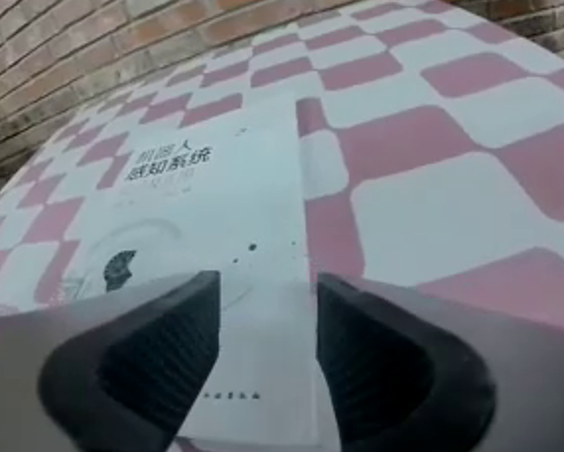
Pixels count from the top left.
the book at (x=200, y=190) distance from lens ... 23 cm
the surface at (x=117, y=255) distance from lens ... 21 cm
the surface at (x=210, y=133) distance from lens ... 29 cm
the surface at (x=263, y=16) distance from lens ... 47 cm
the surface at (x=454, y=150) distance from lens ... 18 cm
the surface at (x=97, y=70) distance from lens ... 55 cm
